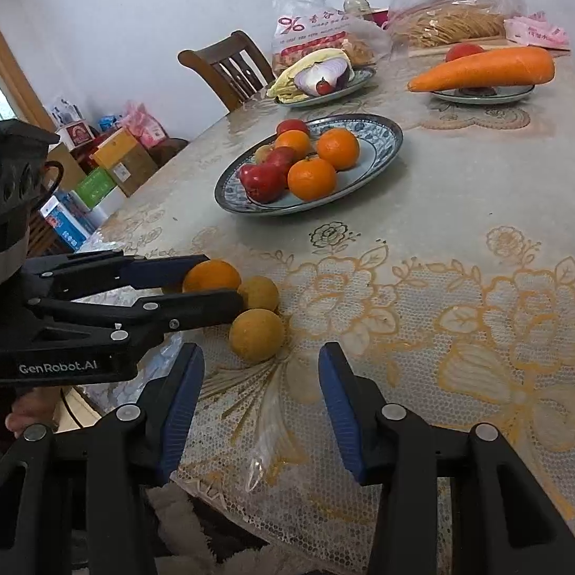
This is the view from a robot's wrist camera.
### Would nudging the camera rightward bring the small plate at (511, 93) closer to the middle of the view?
Yes.

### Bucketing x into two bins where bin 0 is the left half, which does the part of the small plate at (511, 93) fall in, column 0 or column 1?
Column 1.

